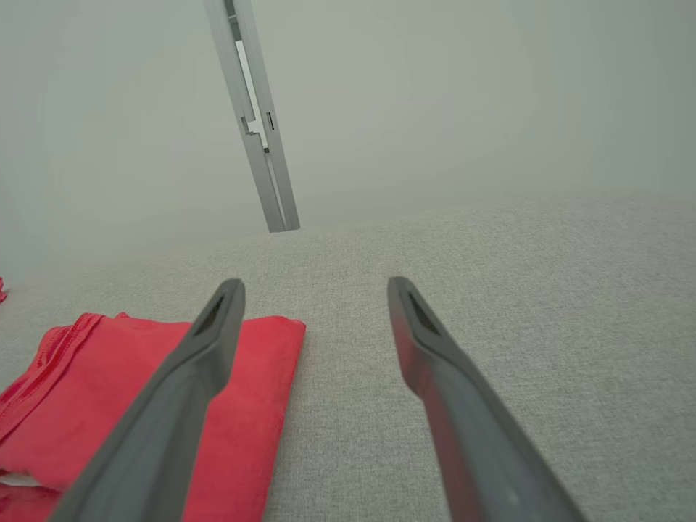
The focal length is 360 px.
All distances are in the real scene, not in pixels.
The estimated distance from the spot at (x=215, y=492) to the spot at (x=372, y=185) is 68 cm.
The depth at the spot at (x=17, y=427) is 20 cm.
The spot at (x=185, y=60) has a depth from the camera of 66 cm.
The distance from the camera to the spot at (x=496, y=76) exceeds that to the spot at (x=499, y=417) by 62 cm.
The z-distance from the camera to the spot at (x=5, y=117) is 69 cm.
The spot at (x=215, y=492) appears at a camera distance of 18 cm.
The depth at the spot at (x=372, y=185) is 78 cm.
